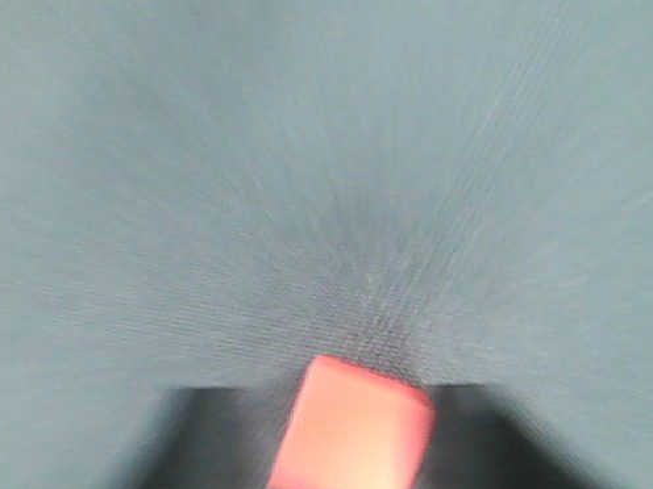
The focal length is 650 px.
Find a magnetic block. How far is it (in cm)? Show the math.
Pixel: (354, 443)
Edge pixels: (289, 422), (418, 469)
Apparent span = √((418 − 289)² + (469 − 422)²) = 137 px
Physical span ≈ 3.7 cm
Depth = focal length × physical span ÷ apparent span = 650 × 3.7 ÷ 137 = 17.6 cm
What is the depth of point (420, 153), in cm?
21.5
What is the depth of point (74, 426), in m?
0.209
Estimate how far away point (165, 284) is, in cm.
21.3
